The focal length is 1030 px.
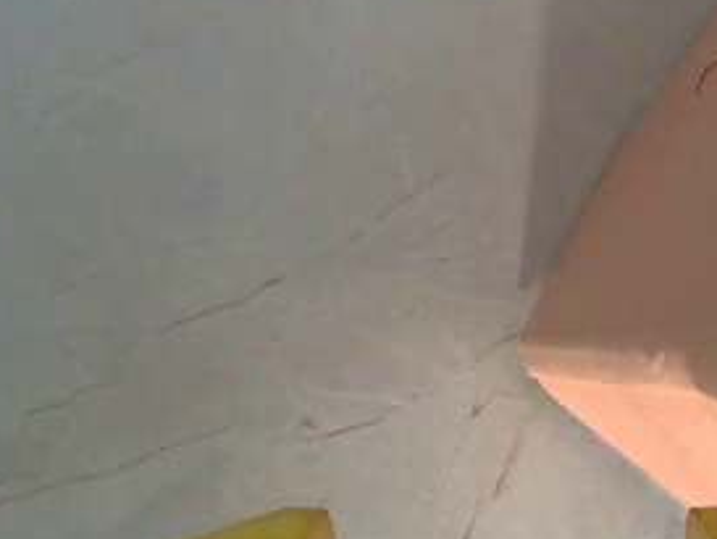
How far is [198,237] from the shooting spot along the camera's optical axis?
13.9cm

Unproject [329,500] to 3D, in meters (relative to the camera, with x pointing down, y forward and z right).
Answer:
(0.031, 0.146, -0.003)

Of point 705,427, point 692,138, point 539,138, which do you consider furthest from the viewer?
point 539,138

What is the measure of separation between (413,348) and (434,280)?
1.0cm

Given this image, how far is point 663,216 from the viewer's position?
0.125 m

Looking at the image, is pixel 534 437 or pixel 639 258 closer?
pixel 639 258

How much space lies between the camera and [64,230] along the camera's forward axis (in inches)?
5.29

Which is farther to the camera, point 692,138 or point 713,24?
point 713,24

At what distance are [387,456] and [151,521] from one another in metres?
0.032

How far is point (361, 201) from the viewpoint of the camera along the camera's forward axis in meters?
0.145

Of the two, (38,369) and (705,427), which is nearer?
(705,427)

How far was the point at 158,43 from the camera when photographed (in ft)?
0.447

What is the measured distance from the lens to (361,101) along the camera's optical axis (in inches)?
5.69

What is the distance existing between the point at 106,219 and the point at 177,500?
1.47 inches

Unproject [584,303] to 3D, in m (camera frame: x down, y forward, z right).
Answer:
(0.004, 0.133, 0.030)

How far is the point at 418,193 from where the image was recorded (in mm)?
148

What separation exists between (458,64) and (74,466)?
0.074 meters

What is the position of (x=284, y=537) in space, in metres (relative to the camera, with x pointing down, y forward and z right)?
(0.021, 0.086, -0.006)

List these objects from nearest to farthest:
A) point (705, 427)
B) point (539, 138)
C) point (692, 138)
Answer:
point (705, 427) → point (692, 138) → point (539, 138)

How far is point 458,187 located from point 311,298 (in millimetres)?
27

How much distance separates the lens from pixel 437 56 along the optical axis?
147 millimetres

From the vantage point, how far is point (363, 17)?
0.144 m

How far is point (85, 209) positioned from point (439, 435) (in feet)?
0.190
